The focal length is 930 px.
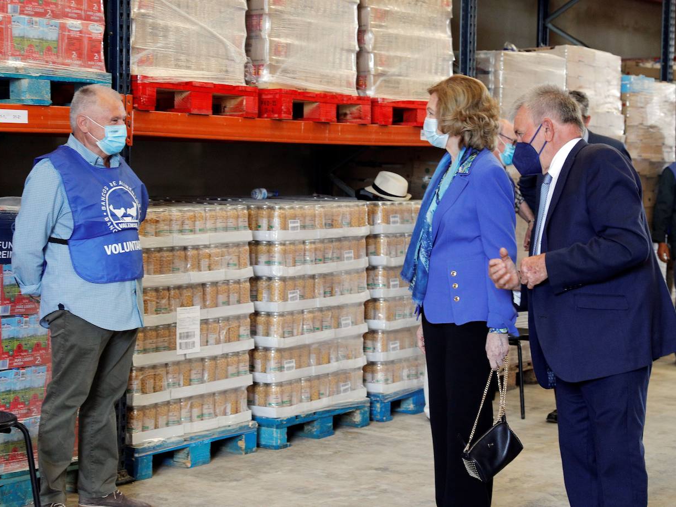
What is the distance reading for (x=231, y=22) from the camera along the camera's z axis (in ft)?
20.4

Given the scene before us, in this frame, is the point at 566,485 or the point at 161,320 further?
the point at 161,320

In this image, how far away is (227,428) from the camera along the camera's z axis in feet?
20.9

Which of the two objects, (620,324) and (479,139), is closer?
(620,324)

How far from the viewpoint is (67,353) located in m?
4.81

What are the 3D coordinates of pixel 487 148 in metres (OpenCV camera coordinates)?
(0.72, -0.50, 4.47)

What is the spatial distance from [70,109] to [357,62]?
120 inches

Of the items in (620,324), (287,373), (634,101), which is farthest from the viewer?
(634,101)

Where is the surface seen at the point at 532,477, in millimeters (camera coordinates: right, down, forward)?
(1261, 1449, 6042)

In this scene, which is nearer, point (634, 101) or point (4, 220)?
point (4, 220)

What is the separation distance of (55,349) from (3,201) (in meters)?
0.98

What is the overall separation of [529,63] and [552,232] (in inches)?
196

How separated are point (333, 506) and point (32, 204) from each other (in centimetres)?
240

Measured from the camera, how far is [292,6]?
21.7 ft

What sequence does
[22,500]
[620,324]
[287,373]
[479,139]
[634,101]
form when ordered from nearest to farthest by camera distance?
[620,324]
[479,139]
[22,500]
[287,373]
[634,101]

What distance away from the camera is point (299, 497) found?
5565 mm

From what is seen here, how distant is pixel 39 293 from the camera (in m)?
4.84

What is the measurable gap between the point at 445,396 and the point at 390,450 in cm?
229

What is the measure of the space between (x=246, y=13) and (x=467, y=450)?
3.72 meters

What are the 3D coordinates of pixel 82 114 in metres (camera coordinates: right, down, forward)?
(-1.34, -0.73, 4.87)

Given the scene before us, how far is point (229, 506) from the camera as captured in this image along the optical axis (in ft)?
17.7

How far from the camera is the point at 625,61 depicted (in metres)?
12.1

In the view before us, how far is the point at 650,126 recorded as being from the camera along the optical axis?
34.3 ft
